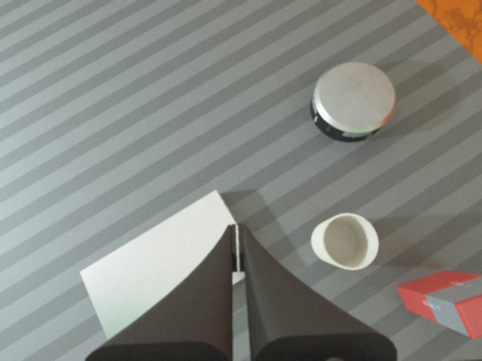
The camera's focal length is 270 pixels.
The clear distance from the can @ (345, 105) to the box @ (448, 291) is 15.2 cm.
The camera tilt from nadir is 14°.
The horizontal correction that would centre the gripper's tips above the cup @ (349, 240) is 8.7 cm.
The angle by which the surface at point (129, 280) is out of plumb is 90°.
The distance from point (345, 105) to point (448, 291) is 18.7 cm.
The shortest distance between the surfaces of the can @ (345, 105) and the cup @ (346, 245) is 8.8 cm.
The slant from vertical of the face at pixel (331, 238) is 90°.
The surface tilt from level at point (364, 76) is 0°.
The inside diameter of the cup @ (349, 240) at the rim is 4.3 cm.
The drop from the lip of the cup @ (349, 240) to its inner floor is 4.7 cm.
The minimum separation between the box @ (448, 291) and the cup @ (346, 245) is 4.9 cm.
